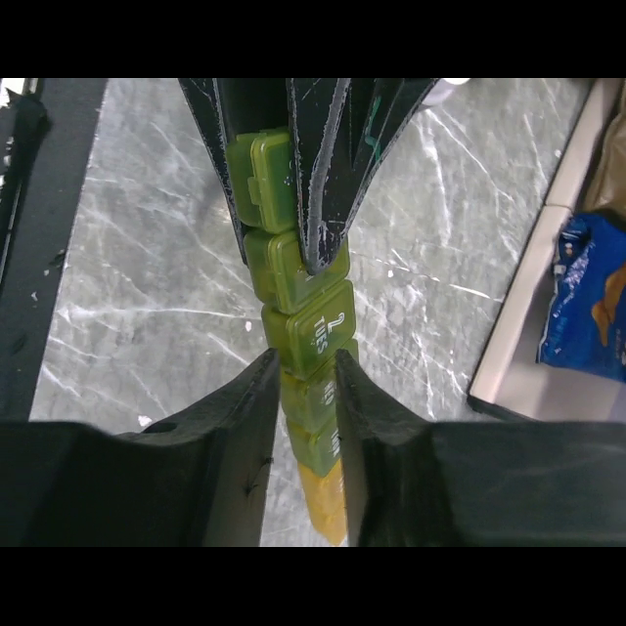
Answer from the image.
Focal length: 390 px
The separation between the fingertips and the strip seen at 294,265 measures forty millimetres.
